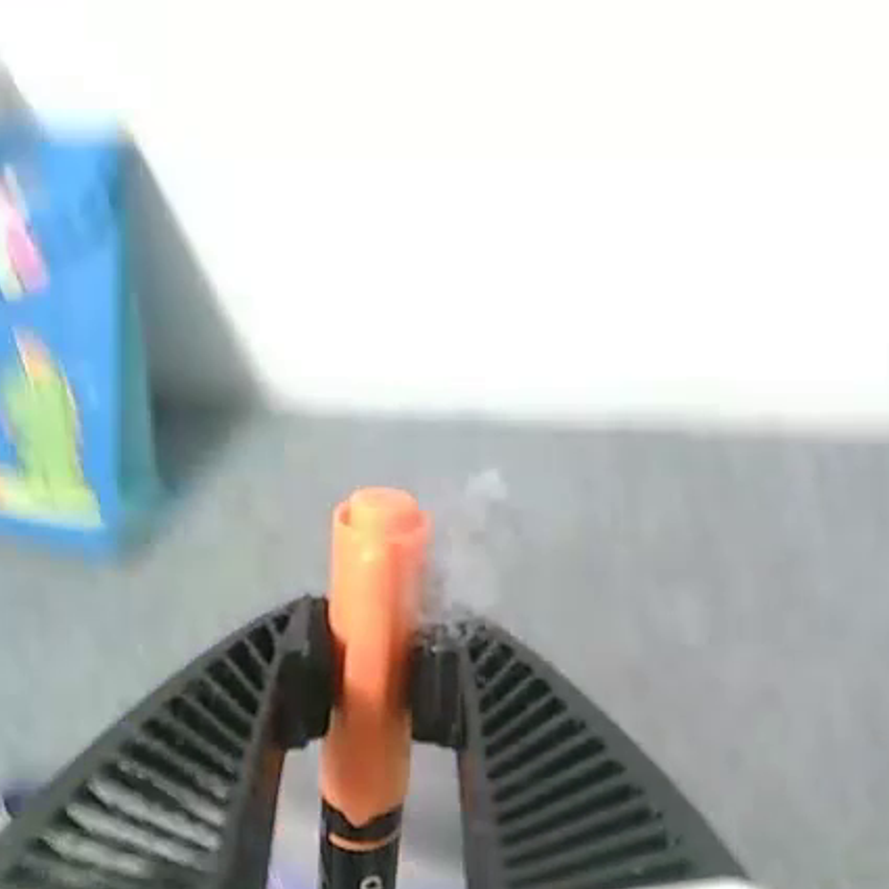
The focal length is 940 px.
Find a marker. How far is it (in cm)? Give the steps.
Location: (379, 538)
Edge pixels: (330, 714), (408, 720)
Apparent span = √((408 − 330)² + (720 − 714)²) = 78 px
Physical span ≈ 1.0 cm
Distance from the camera = focal length × physical span ÷ apparent span = 940 × 1.0 ÷ 78 = 12.1 cm
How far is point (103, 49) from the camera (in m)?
0.568
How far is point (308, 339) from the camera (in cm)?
66.8
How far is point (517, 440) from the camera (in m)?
0.601
